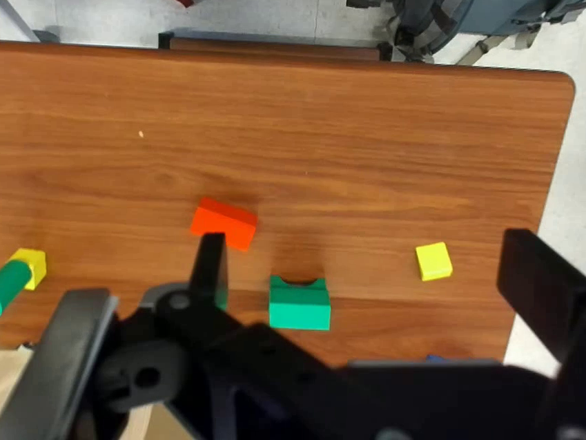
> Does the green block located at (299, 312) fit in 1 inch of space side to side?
No
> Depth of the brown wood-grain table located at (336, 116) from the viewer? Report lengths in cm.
About 48.1 centimeters
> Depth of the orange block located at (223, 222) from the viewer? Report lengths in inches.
About 19.7 inches
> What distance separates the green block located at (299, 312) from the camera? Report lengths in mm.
About 494 millimeters
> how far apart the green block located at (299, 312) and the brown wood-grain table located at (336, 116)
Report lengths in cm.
About 19.3 centimeters
